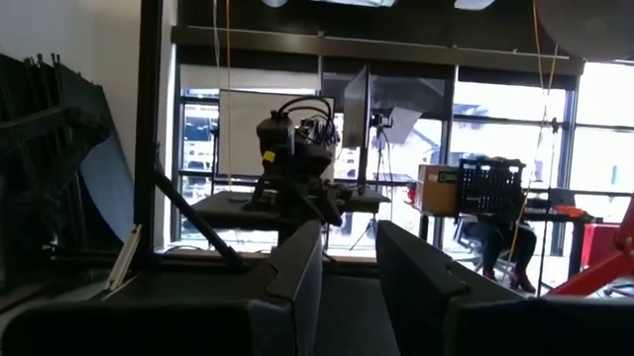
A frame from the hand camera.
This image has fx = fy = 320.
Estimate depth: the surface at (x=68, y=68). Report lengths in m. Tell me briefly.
Estimated at 2.64 m.

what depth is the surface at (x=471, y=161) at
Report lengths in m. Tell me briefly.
About 2.40 m from the camera.

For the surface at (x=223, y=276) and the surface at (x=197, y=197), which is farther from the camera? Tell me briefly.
The surface at (x=197, y=197) is farther.

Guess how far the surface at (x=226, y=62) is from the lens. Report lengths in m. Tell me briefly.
About 3.55 m from the camera.

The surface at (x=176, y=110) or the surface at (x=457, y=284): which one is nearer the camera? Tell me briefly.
The surface at (x=457, y=284), it seems.

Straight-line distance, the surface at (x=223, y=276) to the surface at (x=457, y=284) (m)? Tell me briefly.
Somewhere around 0.74 m.

